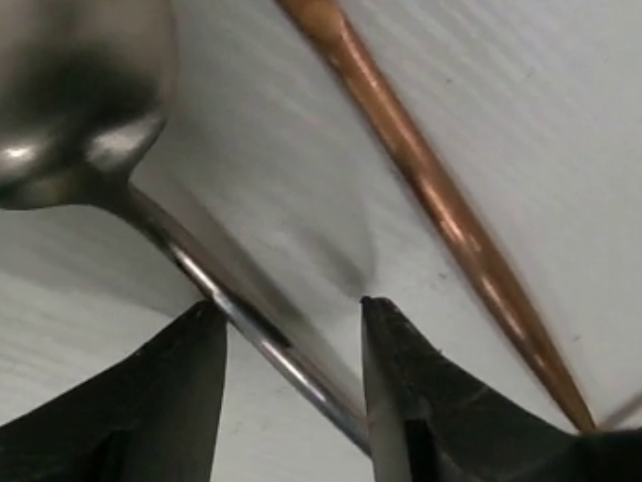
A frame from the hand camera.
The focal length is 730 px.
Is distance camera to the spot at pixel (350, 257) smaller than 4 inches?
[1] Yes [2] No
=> 2
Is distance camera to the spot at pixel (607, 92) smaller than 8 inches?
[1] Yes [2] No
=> 1
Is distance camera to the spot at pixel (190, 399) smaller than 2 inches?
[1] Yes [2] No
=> 2
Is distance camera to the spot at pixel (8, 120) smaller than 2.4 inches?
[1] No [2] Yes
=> 1
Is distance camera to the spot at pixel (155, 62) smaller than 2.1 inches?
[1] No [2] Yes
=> 1
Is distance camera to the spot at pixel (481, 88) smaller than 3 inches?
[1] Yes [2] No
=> 2
